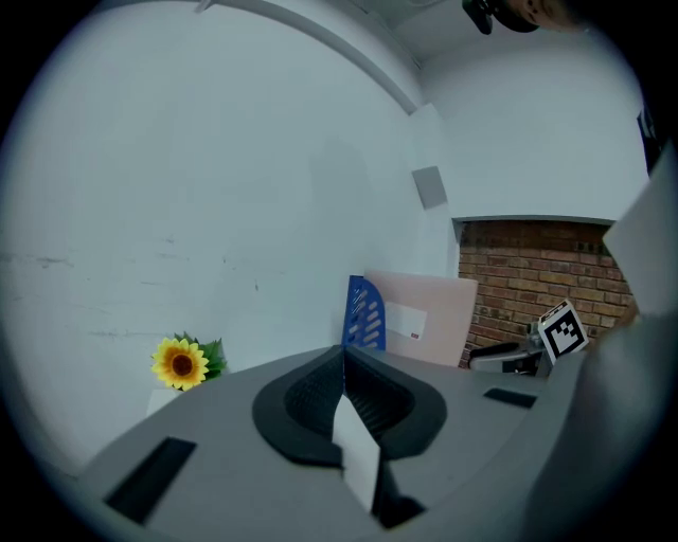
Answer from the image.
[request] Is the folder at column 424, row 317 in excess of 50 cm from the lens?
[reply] No
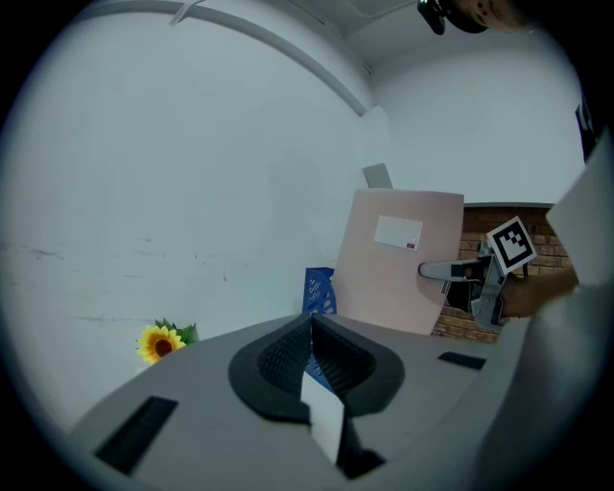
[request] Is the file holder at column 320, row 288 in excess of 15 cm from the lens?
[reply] Yes
